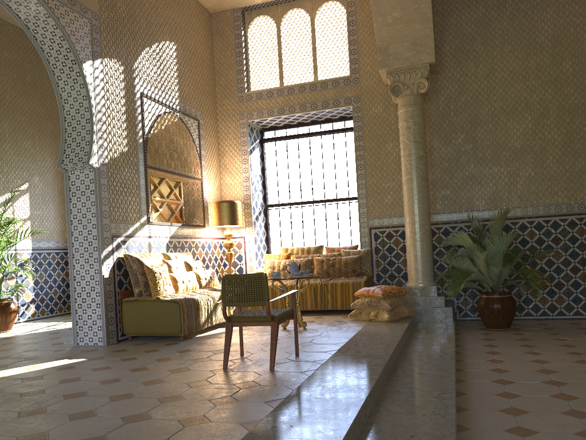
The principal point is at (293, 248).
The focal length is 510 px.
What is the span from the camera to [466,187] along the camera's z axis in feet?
38.4

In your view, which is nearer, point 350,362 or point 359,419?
point 359,419

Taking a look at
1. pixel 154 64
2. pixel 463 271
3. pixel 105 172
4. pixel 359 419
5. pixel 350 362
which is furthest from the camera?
pixel 154 64

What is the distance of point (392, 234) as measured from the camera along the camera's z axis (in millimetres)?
12239

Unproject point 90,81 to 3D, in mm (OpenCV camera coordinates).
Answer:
(-3533, -2900, 8825)

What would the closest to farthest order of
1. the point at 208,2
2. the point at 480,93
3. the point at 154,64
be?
the point at 154,64
the point at 480,93
the point at 208,2

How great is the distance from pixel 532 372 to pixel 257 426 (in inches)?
175

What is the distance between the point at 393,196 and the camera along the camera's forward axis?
12223mm

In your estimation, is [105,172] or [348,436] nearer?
[348,436]

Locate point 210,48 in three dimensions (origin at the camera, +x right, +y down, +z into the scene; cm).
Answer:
(-219, -532, 1350)

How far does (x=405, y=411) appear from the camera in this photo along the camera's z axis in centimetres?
500

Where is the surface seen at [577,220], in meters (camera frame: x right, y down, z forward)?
(6.20, -0.61, 11.03)

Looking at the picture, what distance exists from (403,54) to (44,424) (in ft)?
32.3

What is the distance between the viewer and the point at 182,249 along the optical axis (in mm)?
11504

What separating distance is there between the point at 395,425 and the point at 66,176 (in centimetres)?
723

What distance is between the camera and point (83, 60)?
8688mm

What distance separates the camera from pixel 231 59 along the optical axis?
13471 millimetres

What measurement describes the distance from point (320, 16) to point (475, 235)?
6794 millimetres

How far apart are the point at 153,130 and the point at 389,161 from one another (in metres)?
5.53

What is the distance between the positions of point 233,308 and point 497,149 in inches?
272

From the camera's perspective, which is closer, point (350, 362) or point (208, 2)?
point (350, 362)

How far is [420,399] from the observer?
537 centimetres

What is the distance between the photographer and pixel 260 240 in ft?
45.1
